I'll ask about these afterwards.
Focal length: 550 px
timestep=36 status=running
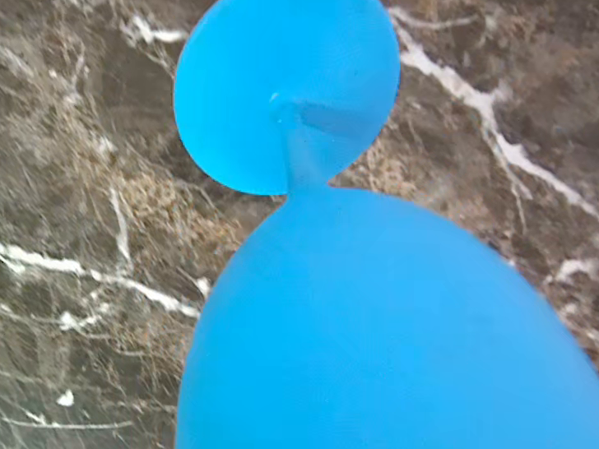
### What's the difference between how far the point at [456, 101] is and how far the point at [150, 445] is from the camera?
2.2 inches.

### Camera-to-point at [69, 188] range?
10.3 inches.

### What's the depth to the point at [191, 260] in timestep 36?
11.0 inches.

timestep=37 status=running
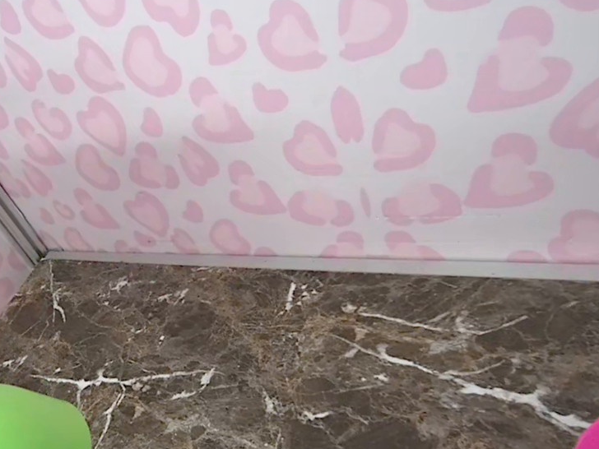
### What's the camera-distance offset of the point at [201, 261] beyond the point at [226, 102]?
5.3 inches.

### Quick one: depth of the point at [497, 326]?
21.2 inches.

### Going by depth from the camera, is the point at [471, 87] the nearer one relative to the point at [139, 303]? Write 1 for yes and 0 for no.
1

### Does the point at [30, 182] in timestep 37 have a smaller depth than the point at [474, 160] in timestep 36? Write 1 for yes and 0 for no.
0

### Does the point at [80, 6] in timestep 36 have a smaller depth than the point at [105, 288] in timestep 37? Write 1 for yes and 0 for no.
1

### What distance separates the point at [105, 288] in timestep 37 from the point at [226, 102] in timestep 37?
12.7 inches.

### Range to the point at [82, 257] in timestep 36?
10.3 inches.

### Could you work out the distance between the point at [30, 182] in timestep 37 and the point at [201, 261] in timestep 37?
12.2 inches.

